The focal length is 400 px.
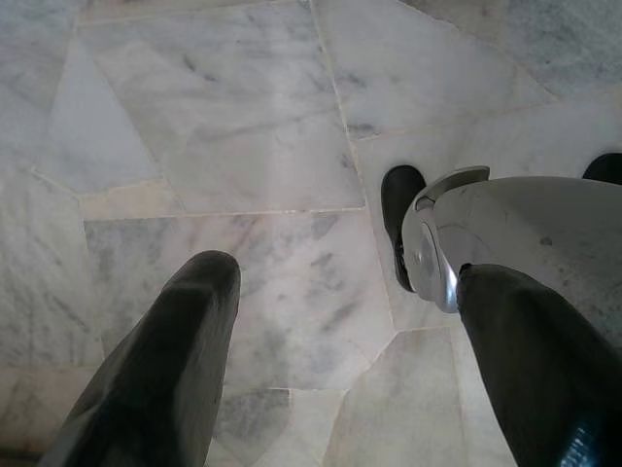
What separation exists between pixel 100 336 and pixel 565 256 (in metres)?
0.81

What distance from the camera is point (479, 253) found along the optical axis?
191mm

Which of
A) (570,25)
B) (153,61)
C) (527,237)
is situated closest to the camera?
(527,237)

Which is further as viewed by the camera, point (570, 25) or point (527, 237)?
point (570, 25)

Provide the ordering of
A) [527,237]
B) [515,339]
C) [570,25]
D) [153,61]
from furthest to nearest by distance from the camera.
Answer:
[153,61], [570,25], [527,237], [515,339]

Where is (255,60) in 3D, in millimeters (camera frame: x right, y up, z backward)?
(-91, 268, -610)

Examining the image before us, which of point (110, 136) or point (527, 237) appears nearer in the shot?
point (527, 237)

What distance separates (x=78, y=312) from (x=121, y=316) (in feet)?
0.30

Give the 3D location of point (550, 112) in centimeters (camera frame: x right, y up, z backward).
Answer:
(34.5, 17.7, -57.2)

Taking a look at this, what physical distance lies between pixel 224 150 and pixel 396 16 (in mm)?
330

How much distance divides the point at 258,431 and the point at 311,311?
0.876 feet

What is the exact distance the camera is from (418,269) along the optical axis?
0.30 metres

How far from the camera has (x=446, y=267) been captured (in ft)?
0.80

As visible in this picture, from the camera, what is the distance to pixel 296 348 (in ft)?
2.25

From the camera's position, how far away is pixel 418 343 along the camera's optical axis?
25.68 inches

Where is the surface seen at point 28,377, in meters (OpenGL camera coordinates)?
(-0.581, -0.293, -0.800)

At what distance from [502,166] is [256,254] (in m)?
0.41

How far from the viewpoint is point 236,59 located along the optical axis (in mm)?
613

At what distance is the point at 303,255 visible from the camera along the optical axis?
0.66 meters

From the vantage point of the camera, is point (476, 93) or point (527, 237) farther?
point (476, 93)

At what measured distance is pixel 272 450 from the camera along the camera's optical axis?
742 millimetres

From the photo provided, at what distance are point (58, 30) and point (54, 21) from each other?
0.01 m

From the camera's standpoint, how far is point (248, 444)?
2.450 feet
